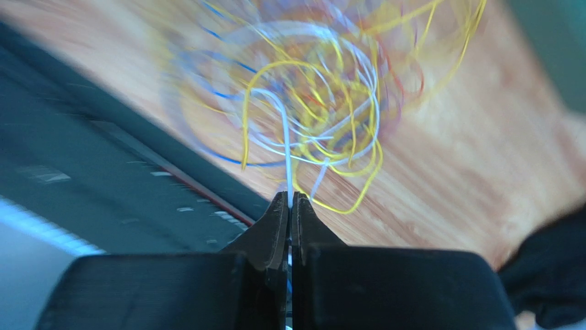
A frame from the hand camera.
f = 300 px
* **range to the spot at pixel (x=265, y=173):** 12.0 in
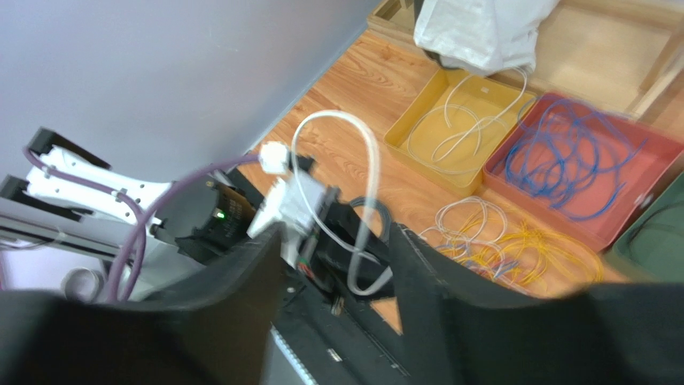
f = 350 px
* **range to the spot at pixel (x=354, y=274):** 11.3 in
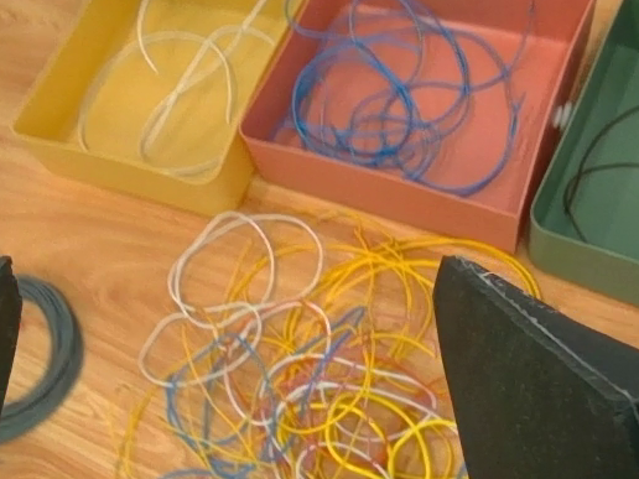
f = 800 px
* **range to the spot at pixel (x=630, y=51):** 23.3 in
